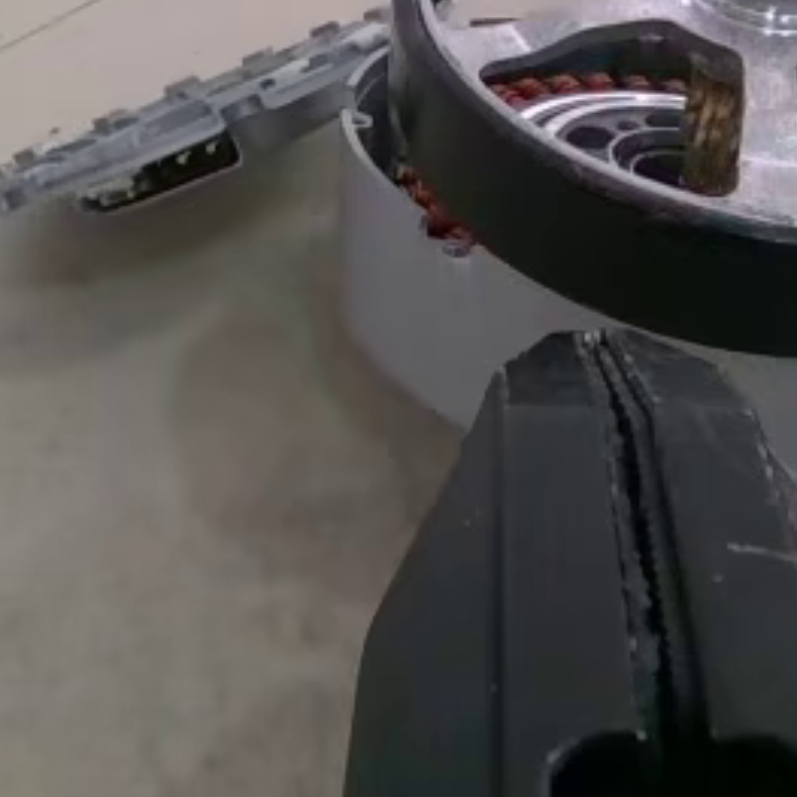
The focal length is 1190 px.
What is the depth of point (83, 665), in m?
0.149
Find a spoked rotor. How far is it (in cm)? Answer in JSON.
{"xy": [759, 116], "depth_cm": 13.0}
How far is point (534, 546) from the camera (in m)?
0.065
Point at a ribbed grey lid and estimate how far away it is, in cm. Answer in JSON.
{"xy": [153, 143], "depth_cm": 18.7}
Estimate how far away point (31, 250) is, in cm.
20.2
